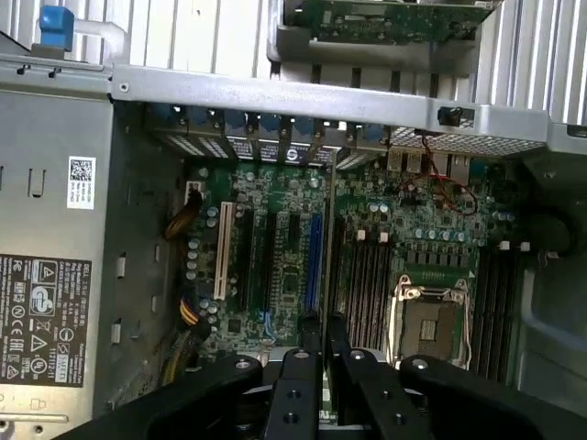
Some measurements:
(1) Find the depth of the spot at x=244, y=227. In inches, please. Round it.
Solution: 13 in.
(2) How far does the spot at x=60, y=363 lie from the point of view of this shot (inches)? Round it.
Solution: 7 in.
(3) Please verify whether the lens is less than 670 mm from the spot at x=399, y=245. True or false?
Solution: True.
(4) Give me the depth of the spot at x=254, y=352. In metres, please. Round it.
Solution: 0.33 m.
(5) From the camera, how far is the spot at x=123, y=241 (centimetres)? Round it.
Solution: 20 cm.
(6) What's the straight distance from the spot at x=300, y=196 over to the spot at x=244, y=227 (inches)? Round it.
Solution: 2 in.
